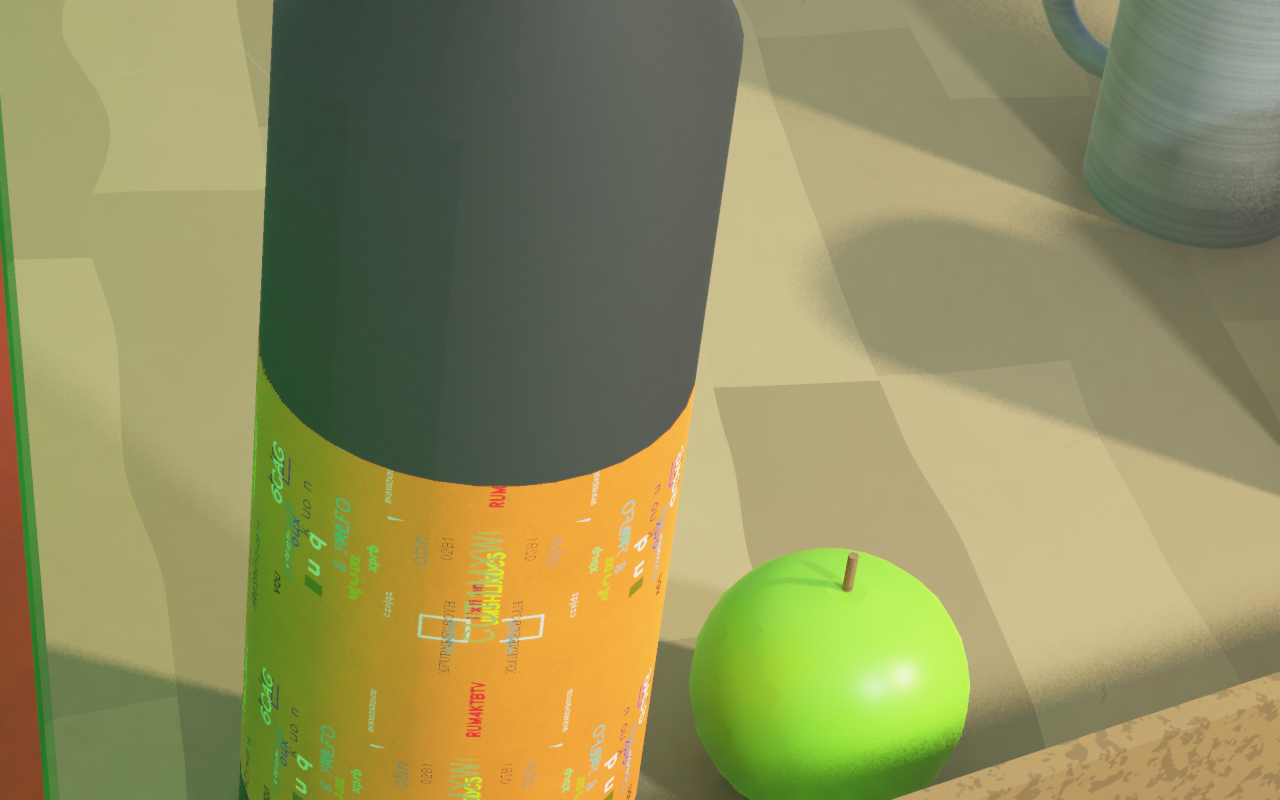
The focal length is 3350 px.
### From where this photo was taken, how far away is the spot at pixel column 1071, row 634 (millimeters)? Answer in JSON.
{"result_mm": 859}

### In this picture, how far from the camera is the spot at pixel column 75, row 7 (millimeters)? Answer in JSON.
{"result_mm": 1046}

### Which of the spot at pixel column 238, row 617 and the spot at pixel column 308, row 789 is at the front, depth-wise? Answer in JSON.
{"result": "spot at pixel column 308, row 789"}

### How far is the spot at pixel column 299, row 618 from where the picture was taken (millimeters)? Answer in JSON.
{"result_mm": 675}

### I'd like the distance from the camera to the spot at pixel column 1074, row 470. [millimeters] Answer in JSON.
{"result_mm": 913}

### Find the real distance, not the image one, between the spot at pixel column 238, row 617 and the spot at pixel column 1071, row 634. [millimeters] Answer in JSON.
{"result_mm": 212}

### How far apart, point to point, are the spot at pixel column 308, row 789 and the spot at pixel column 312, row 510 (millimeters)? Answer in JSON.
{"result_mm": 74}

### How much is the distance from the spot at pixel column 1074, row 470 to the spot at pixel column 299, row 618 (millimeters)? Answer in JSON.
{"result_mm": 304}

